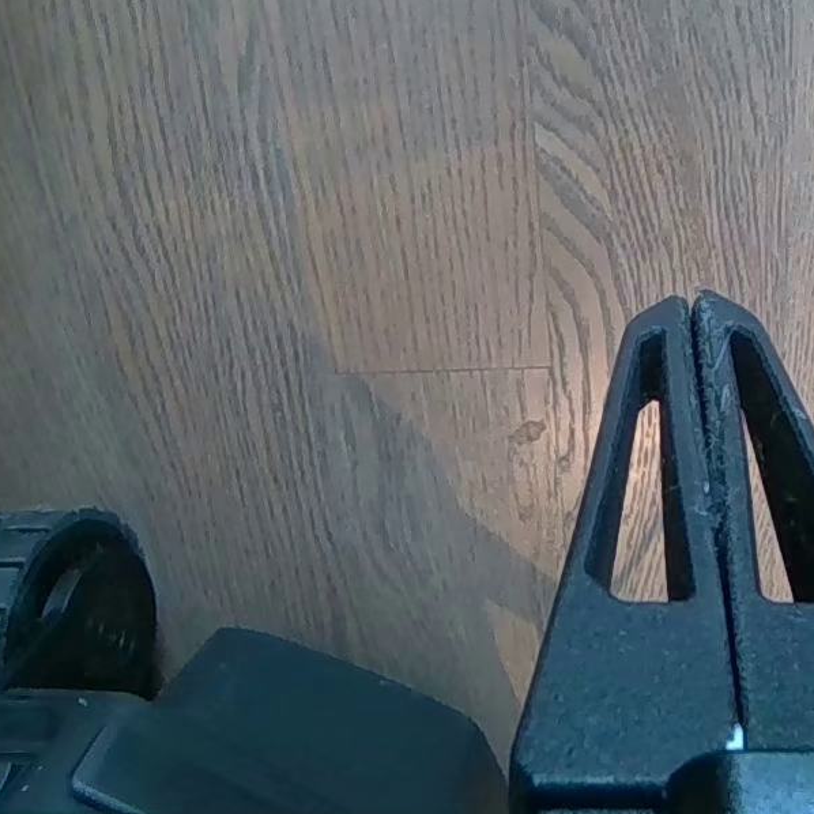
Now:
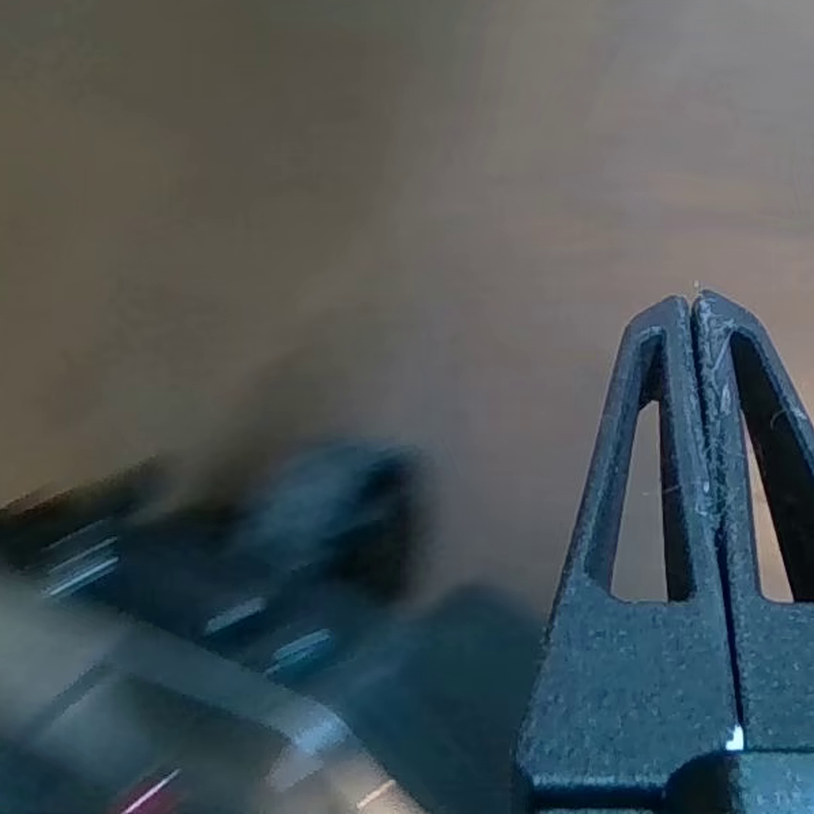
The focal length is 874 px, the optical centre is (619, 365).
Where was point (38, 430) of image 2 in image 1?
out of view
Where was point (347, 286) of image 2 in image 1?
out of view
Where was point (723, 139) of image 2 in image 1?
[320, 46]
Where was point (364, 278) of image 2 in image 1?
out of view
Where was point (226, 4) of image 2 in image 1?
out of view
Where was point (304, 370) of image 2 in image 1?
out of view
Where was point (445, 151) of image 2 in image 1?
out of view
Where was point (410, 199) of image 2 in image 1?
out of view
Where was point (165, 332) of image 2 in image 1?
out of view
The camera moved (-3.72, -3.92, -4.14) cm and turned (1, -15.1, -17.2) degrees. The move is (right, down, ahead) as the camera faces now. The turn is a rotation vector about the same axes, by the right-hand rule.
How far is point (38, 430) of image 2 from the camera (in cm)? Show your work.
In image 1: out of view, so can't triangulate
Depth by eye ≈ 77.9 cm
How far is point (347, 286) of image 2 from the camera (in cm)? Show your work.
In image 1: out of view, so can't triangulate
Depth by eye ≈ 59.8 cm
